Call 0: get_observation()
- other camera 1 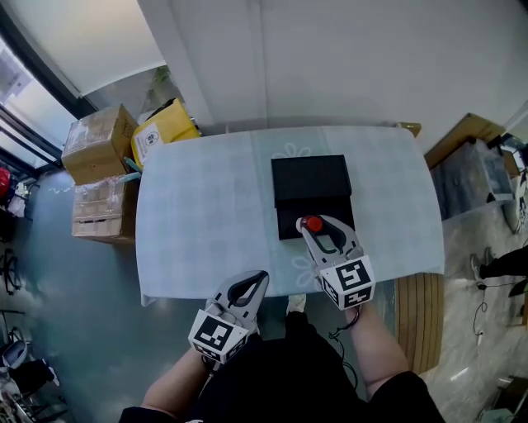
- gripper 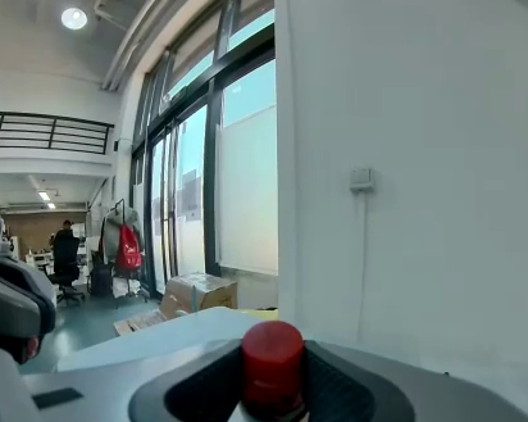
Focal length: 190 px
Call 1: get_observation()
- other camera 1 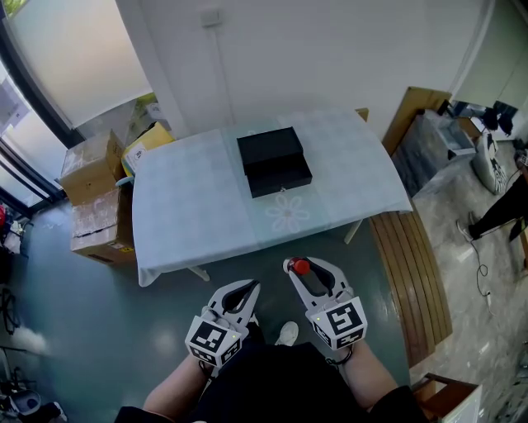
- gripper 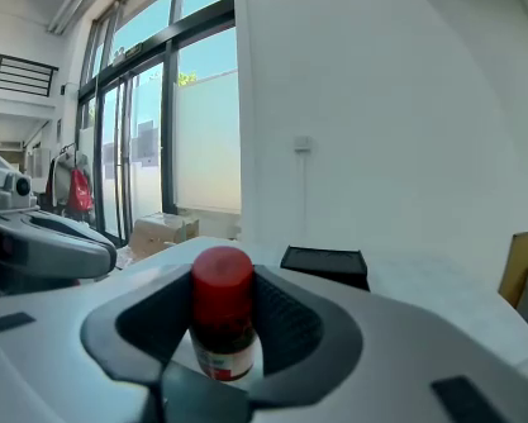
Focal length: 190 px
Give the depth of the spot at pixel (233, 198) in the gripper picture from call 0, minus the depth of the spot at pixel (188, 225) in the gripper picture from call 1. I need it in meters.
0.218 metres.
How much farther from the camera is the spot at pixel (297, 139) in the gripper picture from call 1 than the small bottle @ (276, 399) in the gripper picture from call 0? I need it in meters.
0.936 metres.
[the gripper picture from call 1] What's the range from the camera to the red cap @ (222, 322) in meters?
Around 0.093 metres.
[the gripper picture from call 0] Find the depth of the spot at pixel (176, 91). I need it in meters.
Around 2.358 metres.
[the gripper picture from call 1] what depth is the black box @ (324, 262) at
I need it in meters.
Around 0.587 metres.
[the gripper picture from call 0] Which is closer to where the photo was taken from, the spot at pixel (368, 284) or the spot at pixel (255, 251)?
The spot at pixel (368, 284).
